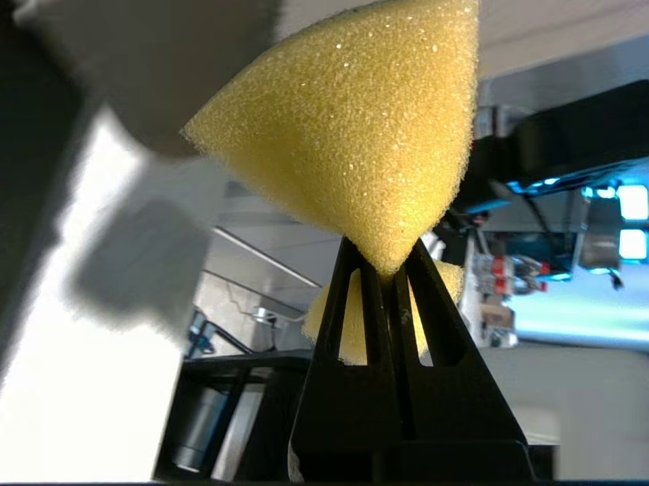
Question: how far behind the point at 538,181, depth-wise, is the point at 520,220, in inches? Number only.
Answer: 27.1

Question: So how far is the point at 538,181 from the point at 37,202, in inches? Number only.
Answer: 17.2

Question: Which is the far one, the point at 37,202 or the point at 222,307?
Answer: point at 222,307

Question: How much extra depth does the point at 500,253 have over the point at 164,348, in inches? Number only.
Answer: 39.9

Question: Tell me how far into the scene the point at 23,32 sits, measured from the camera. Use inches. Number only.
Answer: 7.7

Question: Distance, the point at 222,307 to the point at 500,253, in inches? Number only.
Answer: 35.4

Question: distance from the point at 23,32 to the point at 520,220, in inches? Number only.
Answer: 45.3

